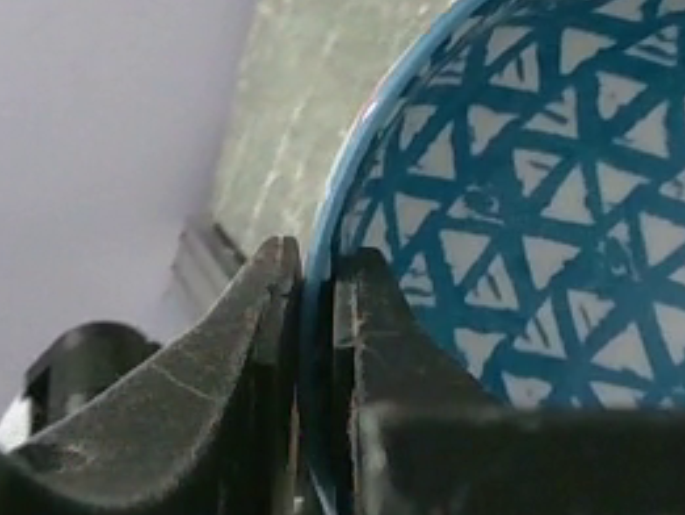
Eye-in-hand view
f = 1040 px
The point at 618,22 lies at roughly 17.1 cm from the camera.
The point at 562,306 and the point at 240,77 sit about 69.9 cm from each other.
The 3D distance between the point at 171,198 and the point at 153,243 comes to 4.3 cm.
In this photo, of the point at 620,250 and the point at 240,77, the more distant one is the point at 240,77.
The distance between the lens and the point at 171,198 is 90.9 cm.
